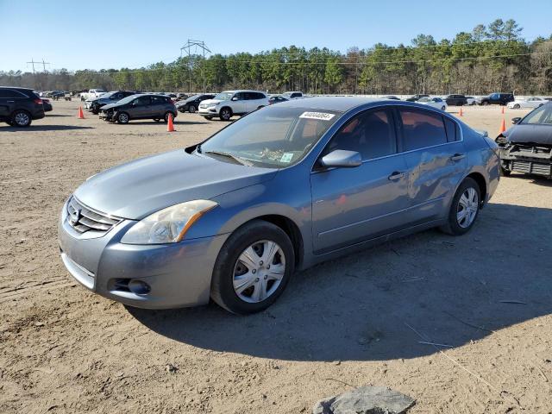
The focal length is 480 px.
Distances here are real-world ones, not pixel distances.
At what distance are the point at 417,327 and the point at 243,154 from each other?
2109mm

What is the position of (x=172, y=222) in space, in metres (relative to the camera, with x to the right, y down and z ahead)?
(-0.71, 0.11, 3.28)

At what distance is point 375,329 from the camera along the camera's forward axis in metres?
3.53

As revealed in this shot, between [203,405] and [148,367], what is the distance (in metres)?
0.54

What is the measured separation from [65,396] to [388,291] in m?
2.65

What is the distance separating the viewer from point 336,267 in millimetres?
4684

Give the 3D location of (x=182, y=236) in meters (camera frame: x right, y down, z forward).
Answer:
(-0.64, 0.20, 3.25)

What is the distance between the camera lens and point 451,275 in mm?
4531

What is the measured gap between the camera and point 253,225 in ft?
11.7

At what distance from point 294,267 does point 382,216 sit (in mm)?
1063

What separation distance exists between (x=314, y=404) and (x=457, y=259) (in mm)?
2850

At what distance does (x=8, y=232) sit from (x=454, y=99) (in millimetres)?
65107

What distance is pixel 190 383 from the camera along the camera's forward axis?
113 inches

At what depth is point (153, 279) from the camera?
10.6ft

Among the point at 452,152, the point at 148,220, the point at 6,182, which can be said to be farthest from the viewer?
the point at 6,182

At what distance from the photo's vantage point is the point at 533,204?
285 inches

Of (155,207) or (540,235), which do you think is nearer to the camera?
(155,207)

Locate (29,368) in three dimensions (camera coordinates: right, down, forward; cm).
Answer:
(-154, 101, 298)

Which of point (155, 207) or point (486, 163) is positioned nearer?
point (155, 207)

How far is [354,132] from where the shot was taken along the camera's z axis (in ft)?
14.6

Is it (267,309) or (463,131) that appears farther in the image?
(463,131)

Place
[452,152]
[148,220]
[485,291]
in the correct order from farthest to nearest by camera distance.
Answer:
[452,152]
[485,291]
[148,220]

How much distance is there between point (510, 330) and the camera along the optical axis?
355 centimetres
